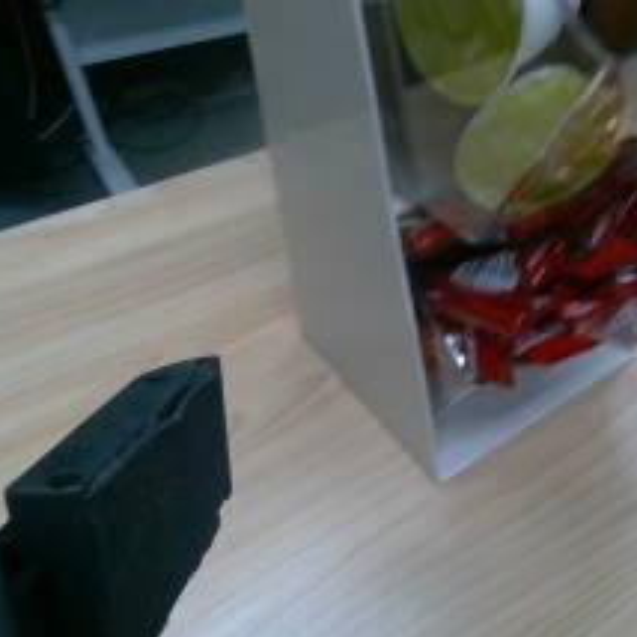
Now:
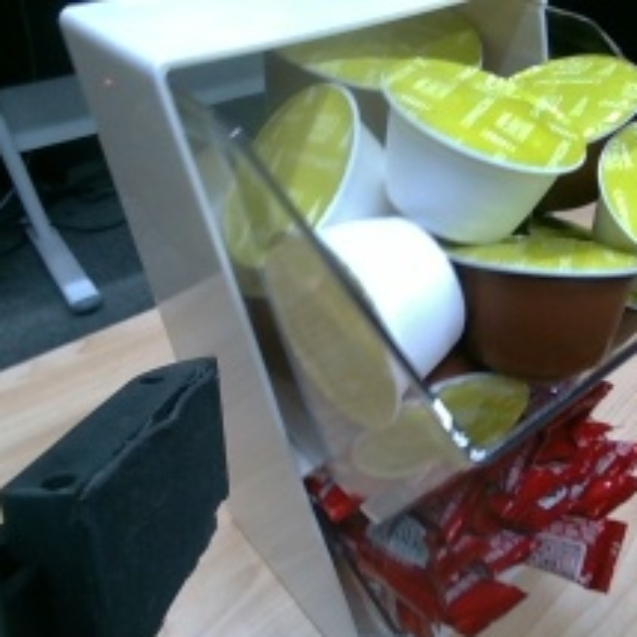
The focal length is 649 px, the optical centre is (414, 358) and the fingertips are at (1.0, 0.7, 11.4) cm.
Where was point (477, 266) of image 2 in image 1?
out of view
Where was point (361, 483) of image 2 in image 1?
[460, 208]
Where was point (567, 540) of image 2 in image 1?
out of view
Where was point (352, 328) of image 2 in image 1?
out of view
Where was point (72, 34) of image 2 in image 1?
out of view
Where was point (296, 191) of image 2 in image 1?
out of view
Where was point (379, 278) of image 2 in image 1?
out of view
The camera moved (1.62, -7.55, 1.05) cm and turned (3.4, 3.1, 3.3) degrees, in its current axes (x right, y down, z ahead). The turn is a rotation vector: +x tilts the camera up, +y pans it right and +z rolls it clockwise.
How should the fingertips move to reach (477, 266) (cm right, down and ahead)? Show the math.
In image 1: out of view, so can't triangulate
Estimated depth ≈ 15.1 cm
Right of the camera = (x - centre x) · depth / focal length = (477 - 414) · 15.1 / 649 = 1.5 cm
Down from the camera = (y - centre y) · depth / focal length = (266 - 358) · 15.1 / 649 = -2.1 cm
Offset = (right, down, depth) - fingertips = (1.5, -2.1, 15.1) - (1.0, 0.7, 11.4) = (0.5, -2.8, 3.7) cm
If I closed now, would that point be between the fingertips? no
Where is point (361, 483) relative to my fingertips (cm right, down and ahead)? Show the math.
In image 1: (460, 208)
Lens distortion: small
Corrected for the turn = (460, 208) rotated by (-3.4, -3.1, -3.3) degrees = (417, 247)
Shift in y = 247 - 483 = -236 px
Pixels from centre = 247 - 358 = -111 px
Depth = (focal length · move down - pixels from centre · move ahead) / shift = (649 · (-7.55) - (-111) · 1.05) / (-236) = (-4899.95 - (-116.55)) / (-236) = -4783.4 / (-236) = 20.3 cm
Right of the camera = (x - centre x) · depth / focal length = (361 - 414) · 20.3 / 649 = -1.7 cm
Down from the camera = (y - centre y) · depth / focal length = (483 - 358) · 20.3 / 649 = 3.9 cm
Offset = (right, down, depth) - fingertips = (-1.7, 3.9, 20.3) - (1.0, 0.7, 11.4) = (-2.7, 3.2, 8.9) cm
If I closed now, would that point be between the fingertips? no
